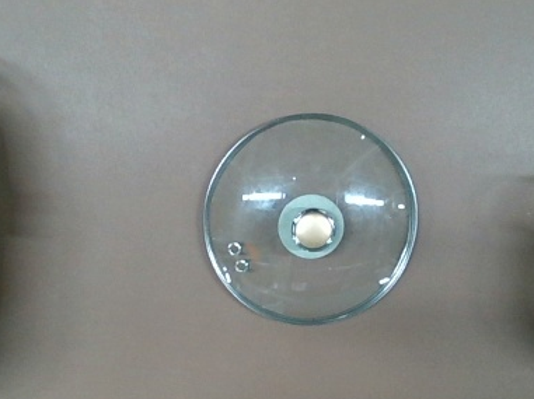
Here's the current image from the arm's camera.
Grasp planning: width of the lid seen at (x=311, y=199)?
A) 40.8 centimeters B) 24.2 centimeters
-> B
